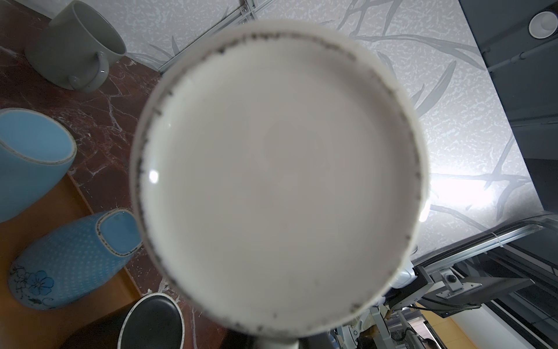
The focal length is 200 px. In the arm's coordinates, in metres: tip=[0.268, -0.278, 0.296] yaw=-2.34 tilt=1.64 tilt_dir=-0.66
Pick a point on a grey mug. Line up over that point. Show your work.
Grey mug: at (72, 53)
Spot straight below the gripper: below the image
Offset right in the image ≈ -0.287 m
Offset up in the image ≈ 0.283 m
Image right, in the arm's axes = (cos(yaw), sin(yaw)) = (cos(-2.34), sin(-2.34)) = (-0.696, -0.718)
Image up, in the arm's axes = (-sin(yaw), cos(yaw)) = (0.718, -0.696)
Move = offset right · image right + offset up · image up = -0.287 · (-0.696, -0.718) + 0.283 · (0.718, -0.696) = (0.403, 0.009) m
Target = tip + move = (0.268, -0.278) + (0.403, 0.009) = (0.671, -0.269) m
Distance to move = √(0.403² + 0.009²) = 0.403 m
Lined up before moving (within 0.02 m)? 0.403 ≥ 0.02, so no
